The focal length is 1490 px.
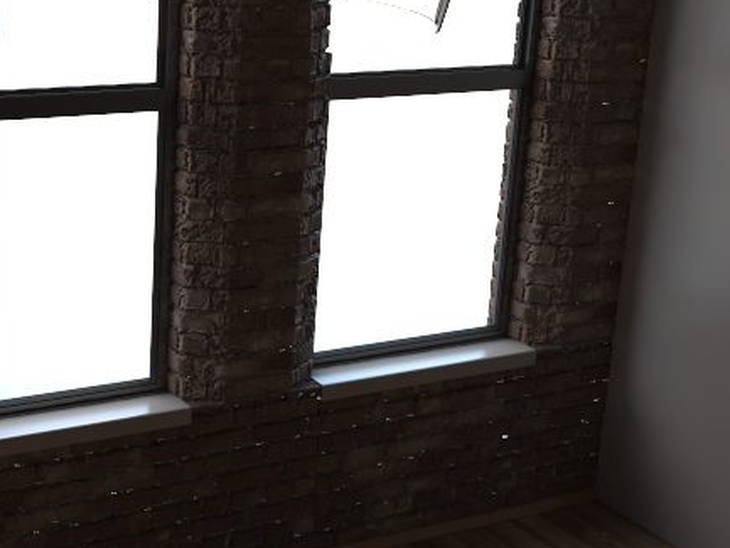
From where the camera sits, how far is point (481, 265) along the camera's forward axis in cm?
569

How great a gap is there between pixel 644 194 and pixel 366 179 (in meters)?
1.13

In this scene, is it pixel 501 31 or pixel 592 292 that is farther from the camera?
pixel 592 292

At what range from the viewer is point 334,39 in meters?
1.86

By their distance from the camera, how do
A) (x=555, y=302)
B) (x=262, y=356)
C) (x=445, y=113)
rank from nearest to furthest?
1. (x=262, y=356)
2. (x=445, y=113)
3. (x=555, y=302)

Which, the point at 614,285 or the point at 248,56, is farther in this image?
the point at 614,285

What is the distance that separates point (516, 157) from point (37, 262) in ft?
6.26

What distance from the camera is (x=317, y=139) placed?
496 cm

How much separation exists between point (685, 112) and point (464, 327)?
113 centimetres

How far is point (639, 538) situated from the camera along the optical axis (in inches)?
229

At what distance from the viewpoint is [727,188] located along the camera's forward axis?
5380 mm

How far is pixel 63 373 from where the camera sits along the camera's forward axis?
4824 millimetres

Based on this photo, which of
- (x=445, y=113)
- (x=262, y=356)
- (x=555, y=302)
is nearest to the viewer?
(x=262, y=356)

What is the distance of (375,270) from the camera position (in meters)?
5.42

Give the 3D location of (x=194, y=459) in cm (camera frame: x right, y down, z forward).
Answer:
(-57, 62, 500)

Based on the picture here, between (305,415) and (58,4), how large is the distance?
3.56m

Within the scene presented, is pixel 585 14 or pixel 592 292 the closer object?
pixel 585 14

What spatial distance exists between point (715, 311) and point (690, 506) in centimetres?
76

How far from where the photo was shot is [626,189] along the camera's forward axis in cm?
575

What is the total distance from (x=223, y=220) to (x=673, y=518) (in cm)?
218

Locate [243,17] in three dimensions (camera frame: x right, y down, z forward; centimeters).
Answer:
(-15, -31, 179)

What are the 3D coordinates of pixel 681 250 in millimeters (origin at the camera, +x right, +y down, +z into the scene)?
(1153, -88, 5597)

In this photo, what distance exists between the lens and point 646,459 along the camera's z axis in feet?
19.3
